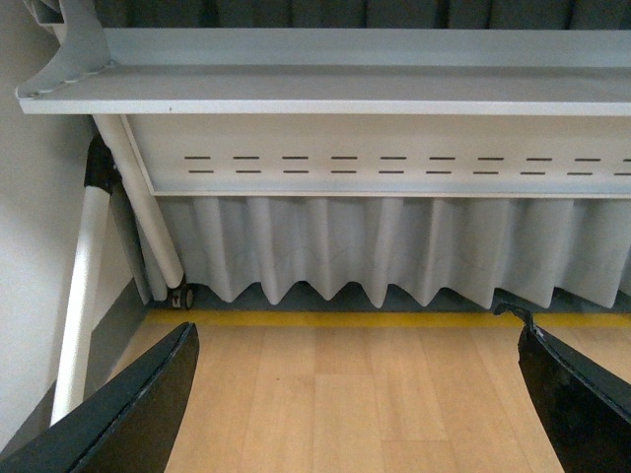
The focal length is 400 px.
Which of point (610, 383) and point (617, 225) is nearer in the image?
point (610, 383)

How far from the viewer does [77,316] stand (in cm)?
58.3

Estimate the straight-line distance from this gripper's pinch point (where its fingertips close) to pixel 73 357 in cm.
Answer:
61.3

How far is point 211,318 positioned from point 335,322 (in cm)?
28.5

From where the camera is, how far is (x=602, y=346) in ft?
2.585

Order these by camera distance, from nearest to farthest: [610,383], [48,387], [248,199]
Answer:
[610,383] < [48,387] < [248,199]

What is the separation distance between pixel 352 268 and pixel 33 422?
638 millimetres

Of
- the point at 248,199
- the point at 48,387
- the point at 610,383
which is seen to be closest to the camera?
the point at 610,383

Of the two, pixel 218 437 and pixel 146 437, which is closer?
pixel 146 437

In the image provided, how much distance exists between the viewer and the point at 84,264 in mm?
595

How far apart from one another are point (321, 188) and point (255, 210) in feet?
0.476

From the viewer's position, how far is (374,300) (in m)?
0.903

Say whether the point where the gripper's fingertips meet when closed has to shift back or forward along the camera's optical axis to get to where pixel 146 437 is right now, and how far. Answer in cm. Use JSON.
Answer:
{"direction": "back", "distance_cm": 2.6}

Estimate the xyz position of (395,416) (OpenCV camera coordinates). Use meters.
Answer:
(0.144, 0.310, 0.698)

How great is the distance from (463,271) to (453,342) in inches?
6.48

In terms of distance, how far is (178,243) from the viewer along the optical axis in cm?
86.7

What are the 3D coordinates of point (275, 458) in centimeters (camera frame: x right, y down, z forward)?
(-6.4, 34.8, 62.8)

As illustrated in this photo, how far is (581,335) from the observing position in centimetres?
81.7

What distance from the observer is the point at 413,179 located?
0.747 meters

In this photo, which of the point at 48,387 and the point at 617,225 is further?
the point at 617,225

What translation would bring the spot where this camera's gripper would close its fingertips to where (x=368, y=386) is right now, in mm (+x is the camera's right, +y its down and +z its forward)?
(92, 255, 649)

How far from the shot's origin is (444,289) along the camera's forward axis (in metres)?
0.980

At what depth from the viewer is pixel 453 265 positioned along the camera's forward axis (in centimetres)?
90.4

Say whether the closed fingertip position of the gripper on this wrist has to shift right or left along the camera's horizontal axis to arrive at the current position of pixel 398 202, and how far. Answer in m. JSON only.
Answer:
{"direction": "right", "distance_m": 0.158}

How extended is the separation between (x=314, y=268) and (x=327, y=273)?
36 millimetres

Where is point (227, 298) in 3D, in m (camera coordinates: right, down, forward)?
(-0.203, 0.129, 0.910)

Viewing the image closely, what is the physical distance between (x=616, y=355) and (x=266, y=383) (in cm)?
69.1
